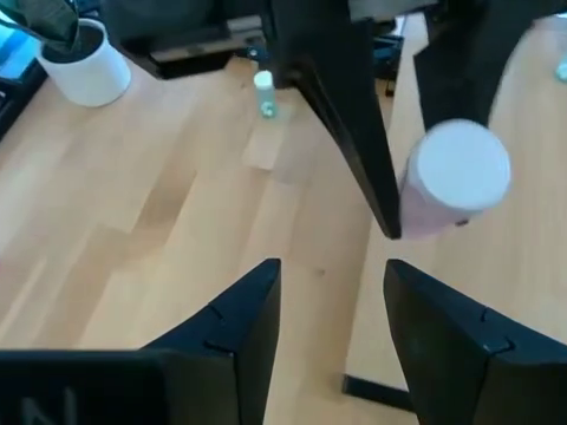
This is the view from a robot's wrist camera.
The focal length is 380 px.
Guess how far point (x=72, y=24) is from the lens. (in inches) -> Approx. 19.0 in.
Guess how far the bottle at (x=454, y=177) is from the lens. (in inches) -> Approx. 4.3 in.
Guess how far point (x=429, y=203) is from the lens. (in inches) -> Approx. 4.4 in.
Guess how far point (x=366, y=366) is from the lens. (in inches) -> Approx. 9.8 in.
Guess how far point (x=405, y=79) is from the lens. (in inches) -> Approx. 14.2 in.
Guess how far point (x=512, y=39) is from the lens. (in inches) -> Approx. 4.8 in.
